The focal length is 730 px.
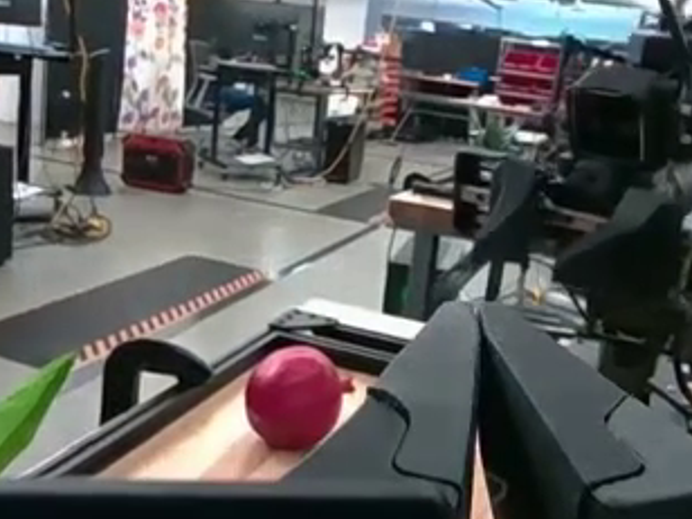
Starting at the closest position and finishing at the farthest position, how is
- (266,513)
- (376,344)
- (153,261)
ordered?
1. (266,513)
2. (376,344)
3. (153,261)

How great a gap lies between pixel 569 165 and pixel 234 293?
3059mm

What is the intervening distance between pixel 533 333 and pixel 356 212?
16.161ft

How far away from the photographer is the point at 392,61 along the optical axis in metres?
5.532

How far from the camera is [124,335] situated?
2.866 meters

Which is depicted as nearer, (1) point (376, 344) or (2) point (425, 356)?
(2) point (425, 356)

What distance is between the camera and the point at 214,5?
18.702ft

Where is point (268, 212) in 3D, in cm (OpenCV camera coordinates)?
(-50.0, -31.8, 488.4)

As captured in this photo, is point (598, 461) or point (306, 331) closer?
point (598, 461)

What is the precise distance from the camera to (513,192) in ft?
1.382

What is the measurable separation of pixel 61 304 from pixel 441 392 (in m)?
3.252

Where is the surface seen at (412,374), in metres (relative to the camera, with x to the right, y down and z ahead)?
(0.007, 0.012, 0.080)

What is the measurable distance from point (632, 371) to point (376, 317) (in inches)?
12.80

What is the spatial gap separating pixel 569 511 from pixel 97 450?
0.567 m

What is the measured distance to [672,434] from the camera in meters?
0.065

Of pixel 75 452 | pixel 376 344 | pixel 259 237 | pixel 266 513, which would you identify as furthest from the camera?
pixel 259 237

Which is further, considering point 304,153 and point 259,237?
point 304,153

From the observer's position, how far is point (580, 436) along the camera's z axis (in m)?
0.066

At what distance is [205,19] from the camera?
5.753 meters

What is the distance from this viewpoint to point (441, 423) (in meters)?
0.069

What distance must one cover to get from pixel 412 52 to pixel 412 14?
0.302 m

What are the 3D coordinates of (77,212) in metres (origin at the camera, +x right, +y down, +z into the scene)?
(-1.449, -0.264, 4.113)

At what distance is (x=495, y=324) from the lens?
9.6 centimetres
